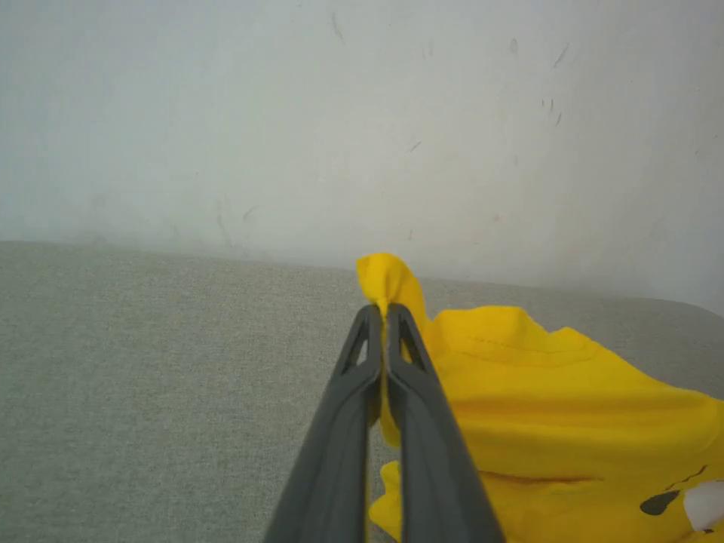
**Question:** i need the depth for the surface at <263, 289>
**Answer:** 38.1 centimeters.

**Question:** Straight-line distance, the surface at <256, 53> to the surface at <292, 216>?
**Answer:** 19.7 centimeters.

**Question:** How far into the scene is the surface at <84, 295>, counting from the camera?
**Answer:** 33.2 centimeters.

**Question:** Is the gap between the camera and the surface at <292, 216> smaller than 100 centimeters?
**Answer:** Yes.

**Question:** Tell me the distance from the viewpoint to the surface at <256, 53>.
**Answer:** 39.7 centimeters.

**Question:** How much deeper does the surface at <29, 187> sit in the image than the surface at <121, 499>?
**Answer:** 25.9 centimeters.

